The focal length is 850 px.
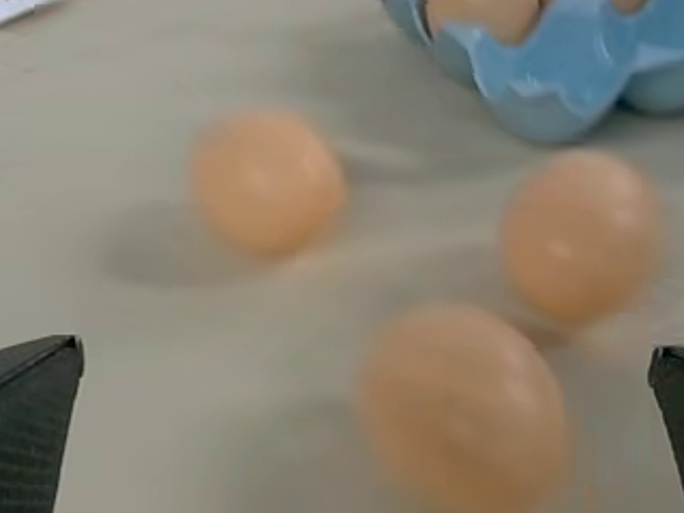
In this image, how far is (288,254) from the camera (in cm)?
24.4

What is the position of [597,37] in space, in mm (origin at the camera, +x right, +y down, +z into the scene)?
(86, -74, 296)

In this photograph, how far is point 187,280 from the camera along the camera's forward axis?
23.7cm

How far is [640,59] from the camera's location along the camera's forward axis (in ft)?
0.89

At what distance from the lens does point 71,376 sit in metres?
0.10

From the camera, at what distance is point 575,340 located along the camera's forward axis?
8.23 inches

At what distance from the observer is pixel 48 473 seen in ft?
0.29

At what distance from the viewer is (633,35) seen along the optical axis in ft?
1.00

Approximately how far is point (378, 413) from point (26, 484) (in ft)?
0.31

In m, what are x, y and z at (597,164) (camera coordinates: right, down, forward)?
(0.063, -0.023, 0.213)

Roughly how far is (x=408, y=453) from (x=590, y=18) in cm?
19.5

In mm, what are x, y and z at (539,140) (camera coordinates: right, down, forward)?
(66, -39, 290)

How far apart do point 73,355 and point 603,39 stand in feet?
0.81

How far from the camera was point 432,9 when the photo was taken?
323mm

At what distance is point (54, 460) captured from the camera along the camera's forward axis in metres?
0.09
